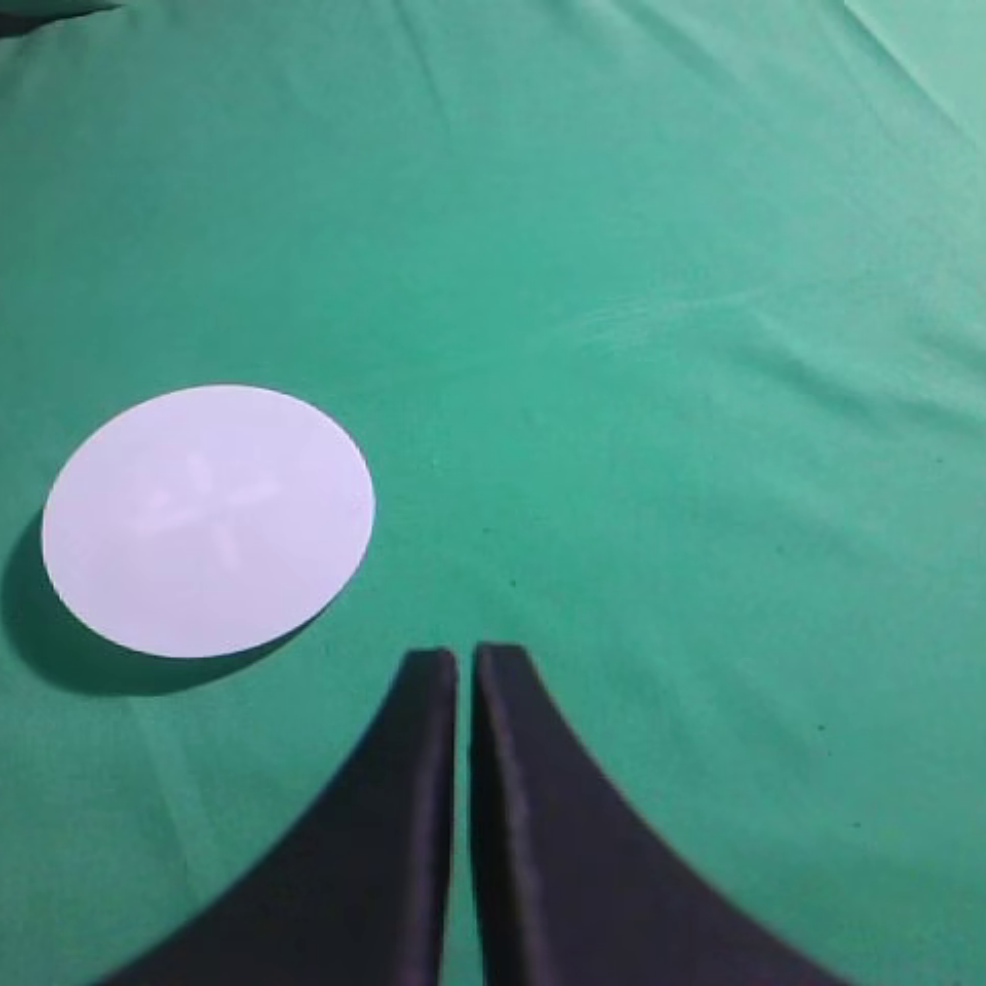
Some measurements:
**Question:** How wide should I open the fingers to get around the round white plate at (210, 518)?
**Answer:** 11.9 centimeters.

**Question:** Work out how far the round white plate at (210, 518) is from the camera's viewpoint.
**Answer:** 37.0 centimeters.

